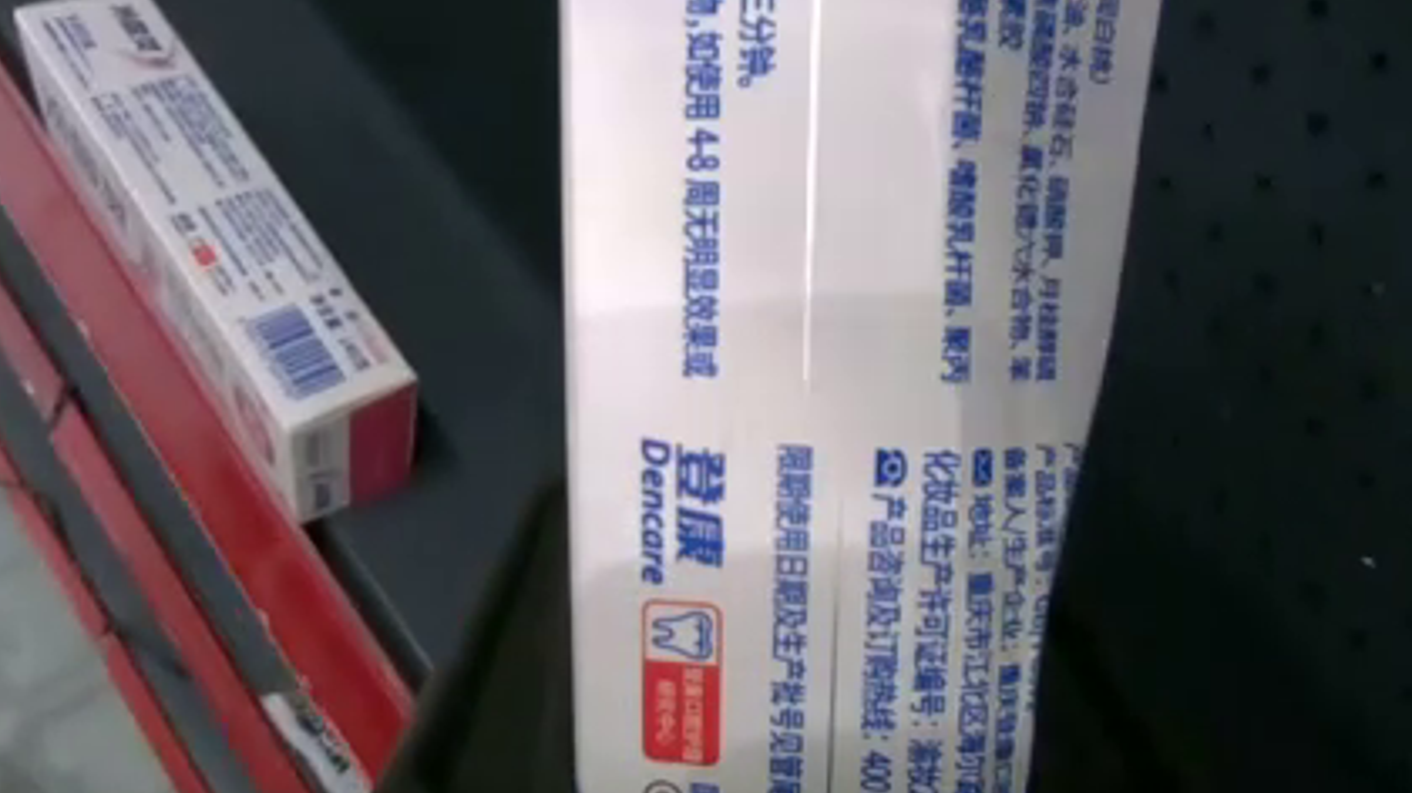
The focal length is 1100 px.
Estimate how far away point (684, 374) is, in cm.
7.0
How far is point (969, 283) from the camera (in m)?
0.068
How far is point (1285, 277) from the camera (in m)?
0.379
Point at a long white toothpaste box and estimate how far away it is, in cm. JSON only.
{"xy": [294, 357], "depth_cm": 33.8}
